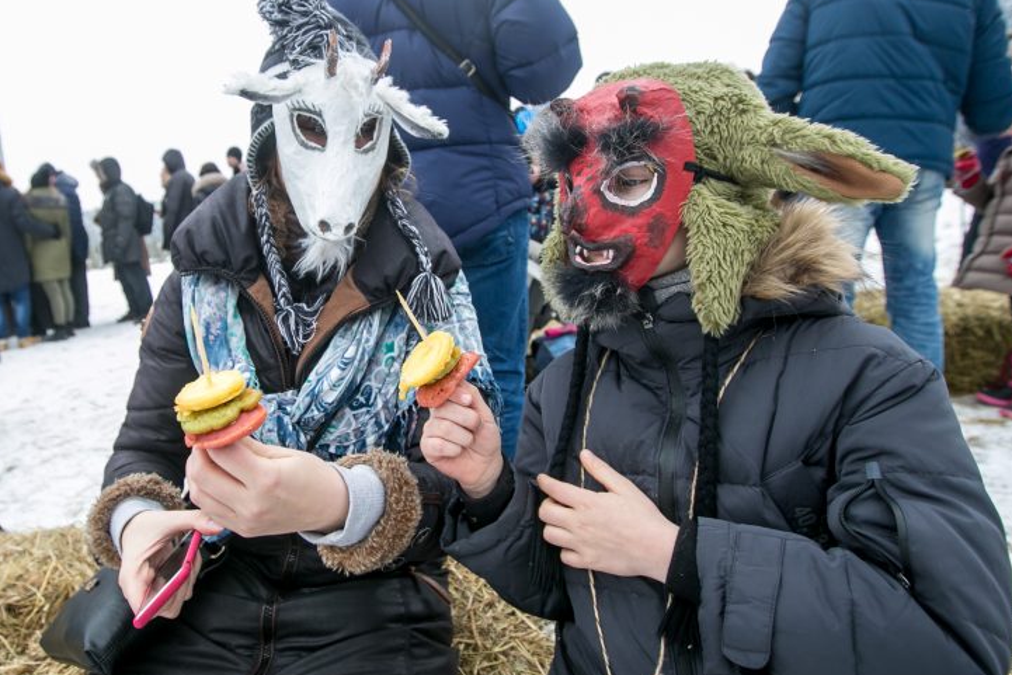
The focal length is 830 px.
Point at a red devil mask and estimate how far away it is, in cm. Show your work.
Pixel: (625, 177)
Endpoints: (616, 275), (633, 79)
Size in pixels = √((633 - 616)² + (275 - 79)²) = 197 px
True size ≈ 19.9 cm
Distance = focal length · true size / size in pixels = 830 · 19.9 / 197 = 83.8 cm
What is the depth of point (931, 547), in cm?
69.5
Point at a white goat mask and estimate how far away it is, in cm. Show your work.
Pixel: (333, 143)
Endpoints: (322, 275), (333, 34)
Size in pixels = √((333 - 322)² + (275 - 34)²) = 241 px
True size ≈ 29.7 cm
Distance = focal length · true size / size in pixels = 830 · 29.7 / 241 = 102.3 cm
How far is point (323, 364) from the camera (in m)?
1.006
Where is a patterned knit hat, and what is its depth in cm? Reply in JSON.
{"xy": [288, 56], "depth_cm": 103.2}
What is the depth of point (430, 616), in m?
1.027
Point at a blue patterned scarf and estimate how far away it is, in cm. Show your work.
Pixel: (337, 375)
Endpoints: (185, 344), (500, 400)
Size in pixels = √((500 - 185)² + (400 - 344)²) = 320 px
True size ≈ 39.5 cm
Distance = focal length · true size / size in pixels = 830 · 39.5 / 320 = 102.5 cm
